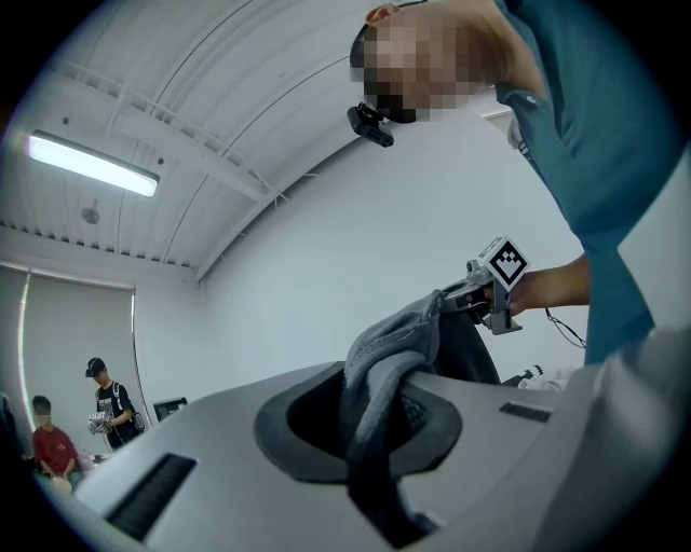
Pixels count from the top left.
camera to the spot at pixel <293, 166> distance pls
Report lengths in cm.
127.1
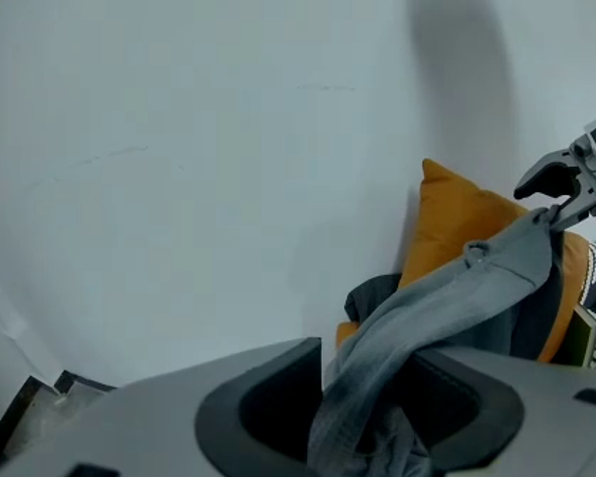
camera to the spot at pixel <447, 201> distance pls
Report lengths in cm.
27.6
